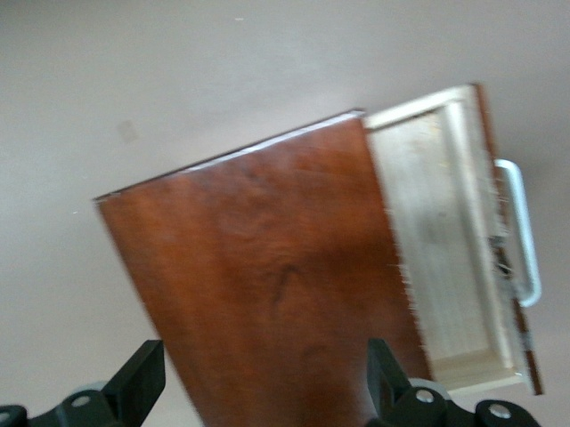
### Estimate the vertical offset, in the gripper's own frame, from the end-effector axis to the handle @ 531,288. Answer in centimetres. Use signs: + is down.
3.2

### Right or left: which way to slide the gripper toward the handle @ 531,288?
right

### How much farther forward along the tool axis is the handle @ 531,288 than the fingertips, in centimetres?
20.1

